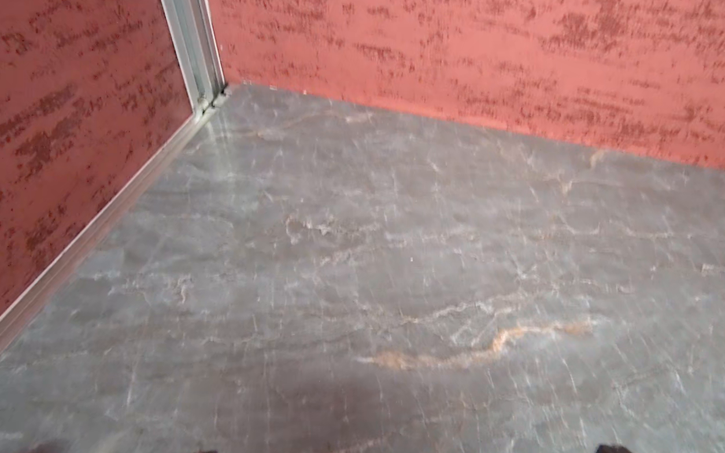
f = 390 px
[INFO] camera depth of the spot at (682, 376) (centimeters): 24.5
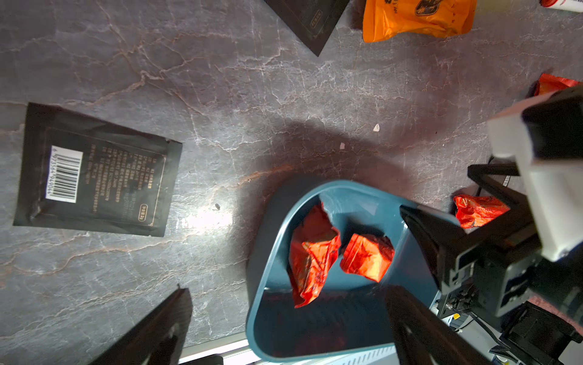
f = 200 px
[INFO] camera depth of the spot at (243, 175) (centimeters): 19.3
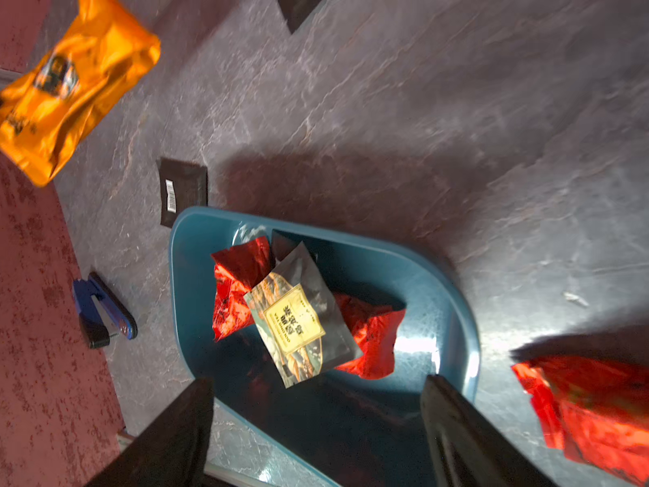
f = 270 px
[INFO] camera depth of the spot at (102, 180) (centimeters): 42.5
